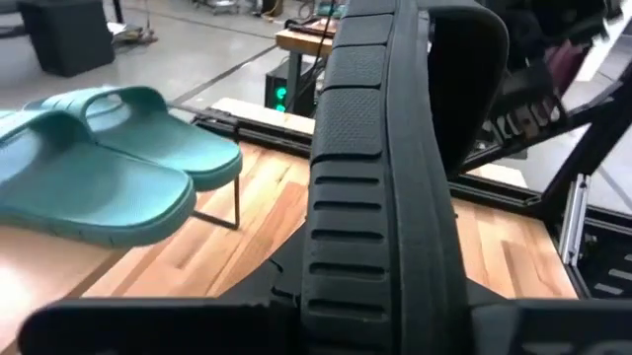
My fingers vs the teal slide near (134, 127): how far apart, left to right? 21.9 cm left
From the fingertips, how far forward (along the gripper axis) is the teal slide near (134, 127)? approx. 26.2 cm
